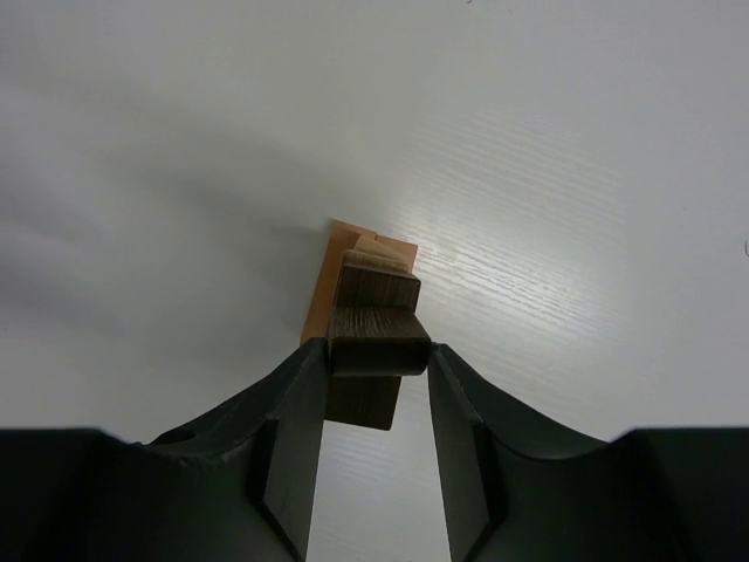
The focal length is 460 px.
Is the dark brown wood block seen at <372, 340> small enough across to fit a 18 mm opening? Answer yes or no. No.
